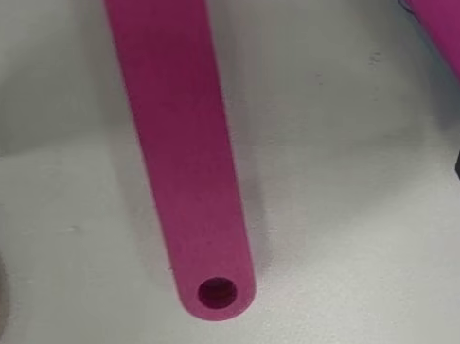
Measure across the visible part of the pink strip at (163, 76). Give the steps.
True size ≈ 1.8 cm
Edges: (126, 86), (216, 64)
Size in the image = √((216 − 126)² + (86 − 64)²) = 93 px
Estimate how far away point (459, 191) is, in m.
0.14
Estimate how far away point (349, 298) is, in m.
0.15
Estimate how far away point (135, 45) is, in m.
0.12
